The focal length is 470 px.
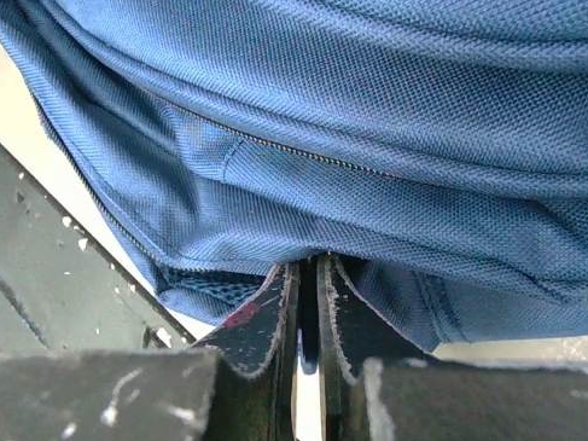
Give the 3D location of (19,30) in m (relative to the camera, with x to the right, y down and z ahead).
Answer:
(-0.098, -0.068, 0.172)

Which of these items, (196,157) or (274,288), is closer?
(274,288)

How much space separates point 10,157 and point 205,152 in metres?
0.19

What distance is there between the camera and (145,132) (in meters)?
0.16

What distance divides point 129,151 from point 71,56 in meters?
0.04

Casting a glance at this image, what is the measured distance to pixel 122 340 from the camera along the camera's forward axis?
0.768ft

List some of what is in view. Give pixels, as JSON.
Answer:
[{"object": "bag", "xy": [361, 48]}]

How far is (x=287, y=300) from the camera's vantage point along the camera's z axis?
0.341ft

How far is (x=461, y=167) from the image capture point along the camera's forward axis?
10.5 centimetres

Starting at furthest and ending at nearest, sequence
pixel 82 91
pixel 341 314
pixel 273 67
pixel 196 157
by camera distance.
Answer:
pixel 82 91
pixel 196 157
pixel 273 67
pixel 341 314

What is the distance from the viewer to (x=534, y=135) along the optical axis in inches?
3.93

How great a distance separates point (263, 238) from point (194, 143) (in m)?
0.04

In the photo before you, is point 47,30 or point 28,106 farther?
point 28,106

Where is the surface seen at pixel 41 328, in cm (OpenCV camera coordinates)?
(-13.3, 5.7, 26.0)

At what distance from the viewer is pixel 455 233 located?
113mm

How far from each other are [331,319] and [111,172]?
9.9 cm

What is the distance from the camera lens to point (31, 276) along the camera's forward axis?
0.867 feet

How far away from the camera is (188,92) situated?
13.1cm
